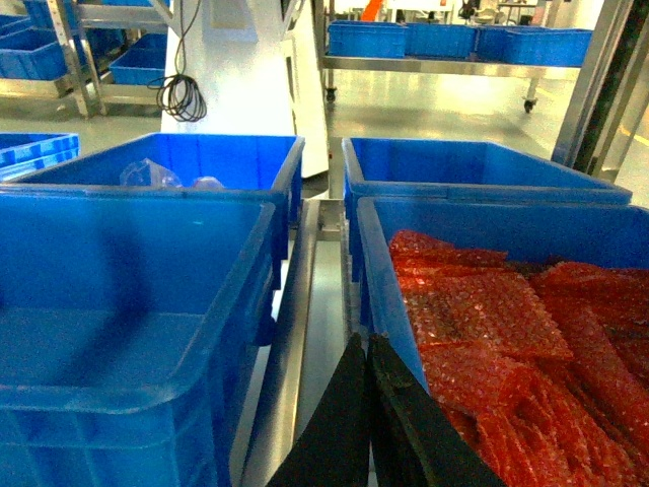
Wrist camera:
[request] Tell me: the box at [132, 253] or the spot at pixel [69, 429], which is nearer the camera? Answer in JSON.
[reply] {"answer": "spot at pixel [69, 429]"}
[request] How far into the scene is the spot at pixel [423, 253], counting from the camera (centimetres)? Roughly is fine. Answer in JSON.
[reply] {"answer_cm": 45}
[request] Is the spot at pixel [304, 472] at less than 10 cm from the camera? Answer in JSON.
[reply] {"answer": true}
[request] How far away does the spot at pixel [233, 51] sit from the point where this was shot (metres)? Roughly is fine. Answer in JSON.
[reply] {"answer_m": 1.13}
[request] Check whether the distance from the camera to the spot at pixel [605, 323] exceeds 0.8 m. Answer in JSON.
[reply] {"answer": false}
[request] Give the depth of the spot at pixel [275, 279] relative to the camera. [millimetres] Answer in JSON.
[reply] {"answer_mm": 518}
